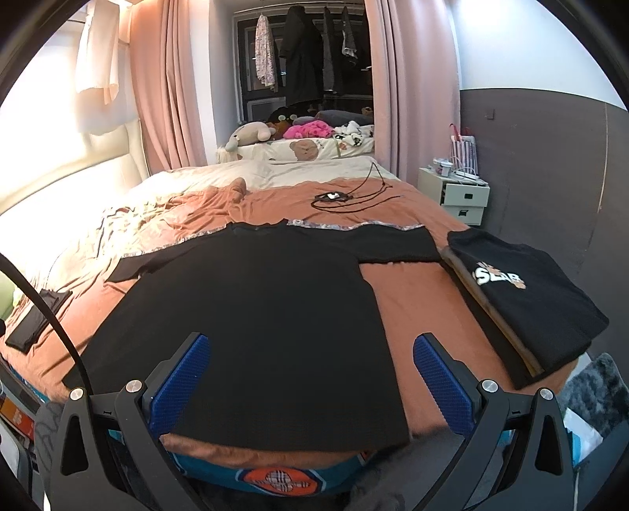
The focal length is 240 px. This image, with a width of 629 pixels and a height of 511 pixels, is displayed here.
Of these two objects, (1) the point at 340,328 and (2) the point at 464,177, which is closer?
(1) the point at 340,328

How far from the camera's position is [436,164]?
1294mm

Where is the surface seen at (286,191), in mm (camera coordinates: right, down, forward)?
(-85, -295, 984)

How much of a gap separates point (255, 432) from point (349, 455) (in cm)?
10.6

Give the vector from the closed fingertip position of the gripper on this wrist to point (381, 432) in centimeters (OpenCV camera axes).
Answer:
(7.7, 14.1, 7.2)

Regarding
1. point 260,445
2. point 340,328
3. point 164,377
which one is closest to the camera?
point 164,377

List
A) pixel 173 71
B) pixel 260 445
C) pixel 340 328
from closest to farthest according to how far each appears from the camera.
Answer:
1. pixel 260 445
2. pixel 340 328
3. pixel 173 71

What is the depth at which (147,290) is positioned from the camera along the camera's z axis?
0.447 m

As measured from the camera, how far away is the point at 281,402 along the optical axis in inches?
9.73

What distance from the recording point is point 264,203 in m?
0.871

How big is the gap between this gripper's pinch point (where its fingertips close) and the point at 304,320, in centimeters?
23.7

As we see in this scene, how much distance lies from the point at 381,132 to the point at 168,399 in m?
1.728

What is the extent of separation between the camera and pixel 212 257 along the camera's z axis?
0.545 m

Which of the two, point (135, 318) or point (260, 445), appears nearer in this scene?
point (260, 445)

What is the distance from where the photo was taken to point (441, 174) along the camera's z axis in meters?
1.301

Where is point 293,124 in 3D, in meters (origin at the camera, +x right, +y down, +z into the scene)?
(-0.117, -1.162, 1.829)

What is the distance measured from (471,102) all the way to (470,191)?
72.3 cm

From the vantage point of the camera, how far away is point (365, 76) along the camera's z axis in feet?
5.999

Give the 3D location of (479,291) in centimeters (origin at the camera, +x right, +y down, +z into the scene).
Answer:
(27.8, 4.7, 32.4)

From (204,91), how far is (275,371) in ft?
5.999

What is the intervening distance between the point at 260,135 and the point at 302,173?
1.739ft

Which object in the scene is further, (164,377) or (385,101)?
(385,101)

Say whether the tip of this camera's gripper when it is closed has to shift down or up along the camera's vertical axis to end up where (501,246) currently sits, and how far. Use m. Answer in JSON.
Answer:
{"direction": "up", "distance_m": 0.071}

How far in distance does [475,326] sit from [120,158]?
1.998 meters

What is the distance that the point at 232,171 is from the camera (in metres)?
1.212

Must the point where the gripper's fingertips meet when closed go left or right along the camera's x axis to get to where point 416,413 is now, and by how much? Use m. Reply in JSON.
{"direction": "right", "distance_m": 0.125}

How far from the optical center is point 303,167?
4.649ft
